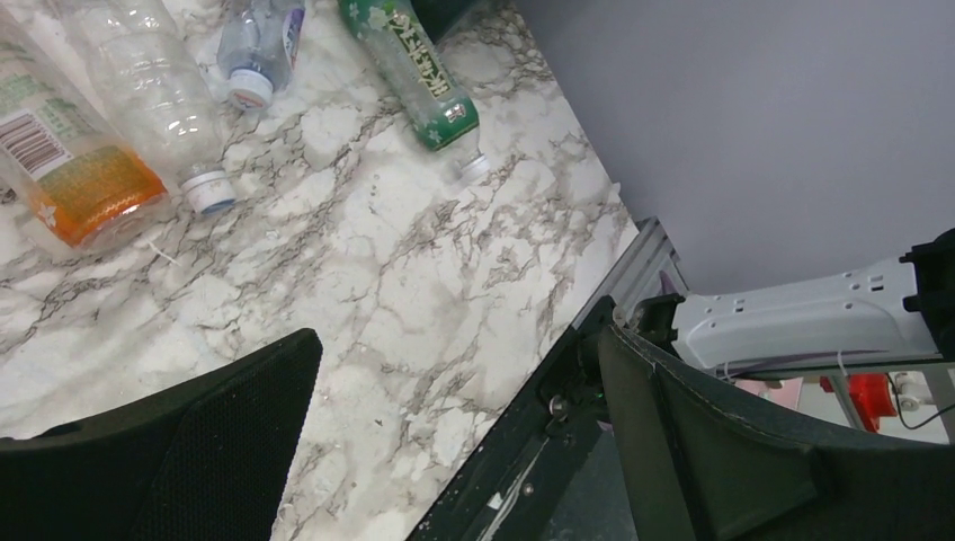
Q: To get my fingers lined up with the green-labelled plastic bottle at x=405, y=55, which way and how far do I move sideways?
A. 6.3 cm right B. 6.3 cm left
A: B
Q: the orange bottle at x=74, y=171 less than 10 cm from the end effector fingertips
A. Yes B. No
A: B
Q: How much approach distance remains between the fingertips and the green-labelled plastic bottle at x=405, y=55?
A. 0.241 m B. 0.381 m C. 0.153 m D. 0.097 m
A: B
